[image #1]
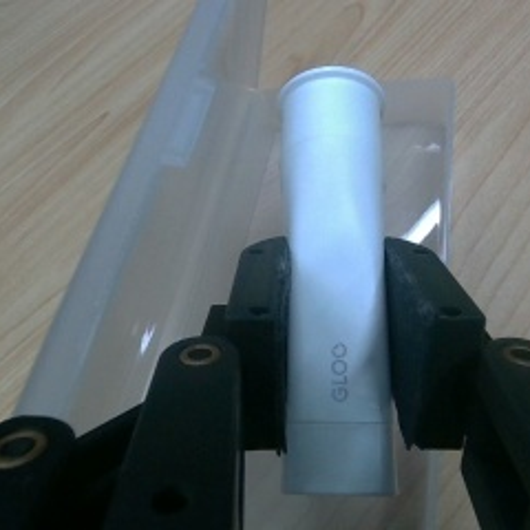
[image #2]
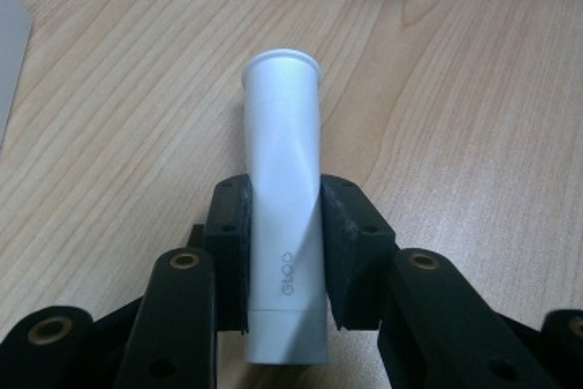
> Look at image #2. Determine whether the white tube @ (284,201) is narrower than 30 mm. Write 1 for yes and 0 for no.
1
